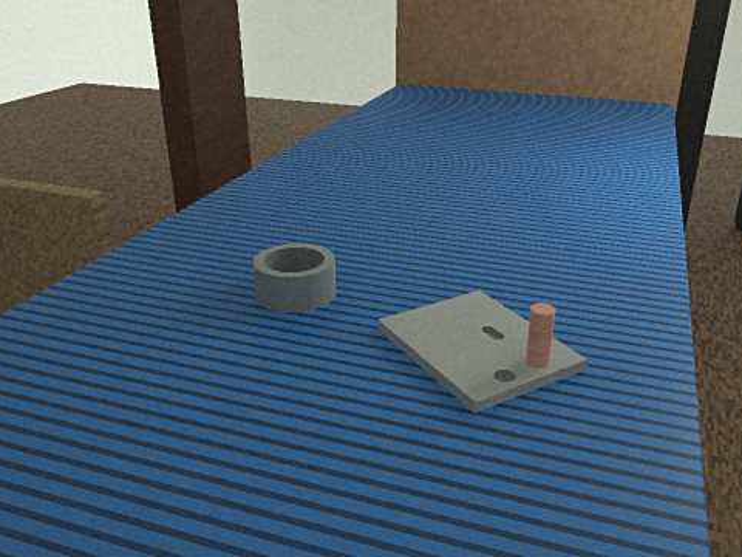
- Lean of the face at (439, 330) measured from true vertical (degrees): 90°
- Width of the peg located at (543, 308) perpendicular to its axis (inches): 1 inch
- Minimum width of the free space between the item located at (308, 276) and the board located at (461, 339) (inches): 3 inches
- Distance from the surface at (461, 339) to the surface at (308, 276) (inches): 8 inches
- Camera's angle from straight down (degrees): 64°
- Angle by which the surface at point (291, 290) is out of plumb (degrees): 0°
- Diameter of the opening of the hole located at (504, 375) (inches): 1 inch
